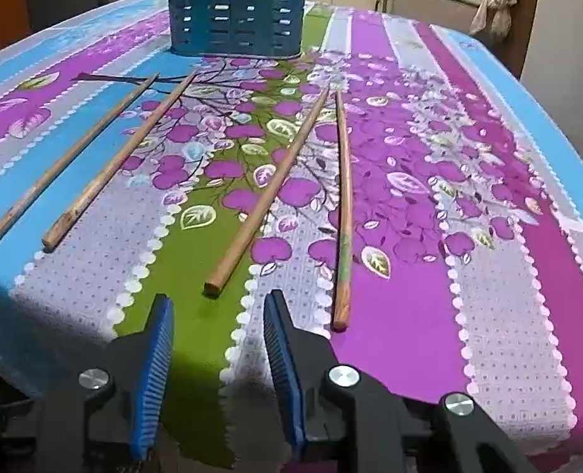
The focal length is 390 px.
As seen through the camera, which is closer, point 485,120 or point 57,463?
point 57,463

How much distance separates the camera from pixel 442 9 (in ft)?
4.689

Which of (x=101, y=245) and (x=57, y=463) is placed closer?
(x=57, y=463)

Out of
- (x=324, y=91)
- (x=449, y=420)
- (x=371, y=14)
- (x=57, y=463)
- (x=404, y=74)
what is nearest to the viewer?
(x=57, y=463)

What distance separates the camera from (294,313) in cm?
15.6

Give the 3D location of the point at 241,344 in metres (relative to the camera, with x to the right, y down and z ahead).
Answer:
(-0.018, 0.041, 0.142)

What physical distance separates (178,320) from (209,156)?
0.394ft

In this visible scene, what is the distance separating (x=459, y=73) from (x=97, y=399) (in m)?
0.516

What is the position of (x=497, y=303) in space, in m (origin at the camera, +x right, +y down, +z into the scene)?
(0.104, 0.034, 0.171)

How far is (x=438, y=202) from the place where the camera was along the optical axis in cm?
22.4

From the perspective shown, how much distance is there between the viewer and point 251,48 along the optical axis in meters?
0.373

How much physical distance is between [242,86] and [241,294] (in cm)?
22.5

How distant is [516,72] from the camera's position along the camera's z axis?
1303 millimetres

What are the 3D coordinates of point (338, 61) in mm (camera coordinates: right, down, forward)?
(58, -191, 397)

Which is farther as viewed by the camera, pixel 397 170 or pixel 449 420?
pixel 397 170

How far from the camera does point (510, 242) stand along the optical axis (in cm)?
20.5

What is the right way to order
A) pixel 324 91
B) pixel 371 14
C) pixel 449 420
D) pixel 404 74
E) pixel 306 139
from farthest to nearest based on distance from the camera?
pixel 371 14 → pixel 404 74 → pixel 324 91 → pixel 306 139 → pixel 449 420

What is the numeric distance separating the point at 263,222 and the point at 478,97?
330 millimetres

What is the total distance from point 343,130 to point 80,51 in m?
0.360

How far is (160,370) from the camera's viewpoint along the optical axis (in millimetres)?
93

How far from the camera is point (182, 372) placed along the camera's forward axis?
134mm

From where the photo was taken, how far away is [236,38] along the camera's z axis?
364 mm

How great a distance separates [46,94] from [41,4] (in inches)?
37.33
